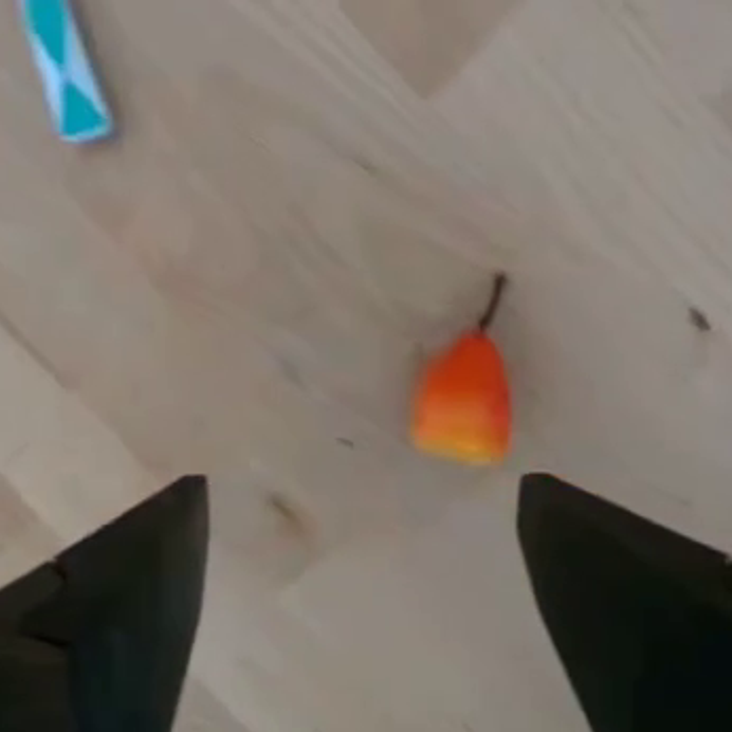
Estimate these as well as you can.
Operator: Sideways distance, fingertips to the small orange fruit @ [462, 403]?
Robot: 0.032 meters right
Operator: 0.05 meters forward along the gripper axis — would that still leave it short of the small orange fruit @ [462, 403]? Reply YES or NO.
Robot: YES
